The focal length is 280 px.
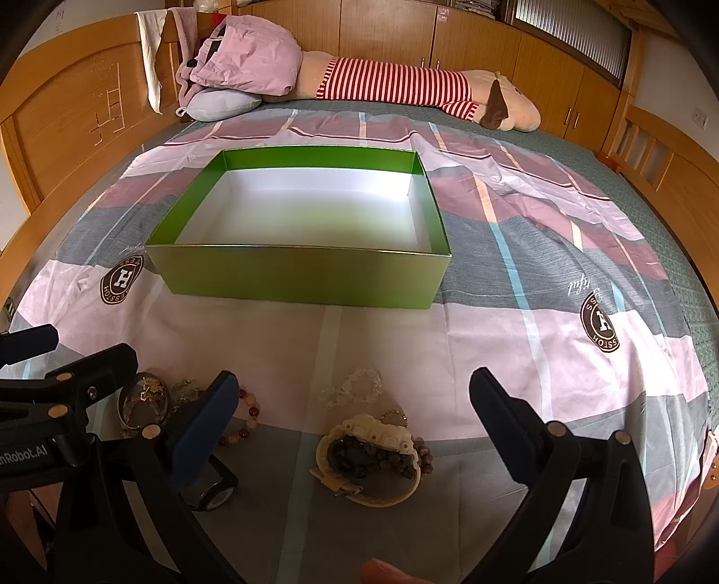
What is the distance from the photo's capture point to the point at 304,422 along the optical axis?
0.19m

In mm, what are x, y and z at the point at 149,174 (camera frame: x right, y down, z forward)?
(-454, -263, 446)

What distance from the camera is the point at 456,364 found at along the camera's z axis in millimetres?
227

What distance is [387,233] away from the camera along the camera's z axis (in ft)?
1.08

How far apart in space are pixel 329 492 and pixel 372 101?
1033 millimetres

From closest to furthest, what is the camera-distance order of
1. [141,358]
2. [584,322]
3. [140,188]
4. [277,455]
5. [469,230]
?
[277,455] → [141,358] → [584,322] → [469,230] → [140,188]

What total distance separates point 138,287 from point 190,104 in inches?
29.59

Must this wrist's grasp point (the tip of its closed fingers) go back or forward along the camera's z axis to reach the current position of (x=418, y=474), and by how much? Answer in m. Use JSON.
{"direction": "forward", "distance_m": 0.024}

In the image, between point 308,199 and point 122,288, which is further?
point 308,199

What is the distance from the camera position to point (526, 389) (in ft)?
0.69

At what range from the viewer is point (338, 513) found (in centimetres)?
14.9

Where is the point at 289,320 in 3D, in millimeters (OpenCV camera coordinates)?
(-59, 24, 247)

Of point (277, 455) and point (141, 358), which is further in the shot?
point (141, 358)

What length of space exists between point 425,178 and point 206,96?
2.555 ft

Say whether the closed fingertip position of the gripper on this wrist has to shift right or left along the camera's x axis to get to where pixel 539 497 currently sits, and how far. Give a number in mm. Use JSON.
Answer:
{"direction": "right", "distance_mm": 42}

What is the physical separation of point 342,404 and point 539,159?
793 millimetres

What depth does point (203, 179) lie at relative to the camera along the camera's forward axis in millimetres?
292

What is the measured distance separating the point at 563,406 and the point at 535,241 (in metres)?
0.22

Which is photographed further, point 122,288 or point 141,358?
point 122,288

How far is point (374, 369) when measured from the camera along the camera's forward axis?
0.22 metres

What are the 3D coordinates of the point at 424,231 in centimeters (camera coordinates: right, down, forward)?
(7.4, -6.7, 28.6)

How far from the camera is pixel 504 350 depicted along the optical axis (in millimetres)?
236

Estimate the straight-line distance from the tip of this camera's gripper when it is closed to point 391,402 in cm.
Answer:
9.5

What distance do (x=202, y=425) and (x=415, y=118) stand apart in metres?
0.87

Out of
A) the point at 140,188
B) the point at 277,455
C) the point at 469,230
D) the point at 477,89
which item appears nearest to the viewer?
the point at 277,455

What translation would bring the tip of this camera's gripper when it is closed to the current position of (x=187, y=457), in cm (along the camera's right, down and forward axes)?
(-5.0, 1.1, -7.0)

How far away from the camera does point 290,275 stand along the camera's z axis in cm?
22.7
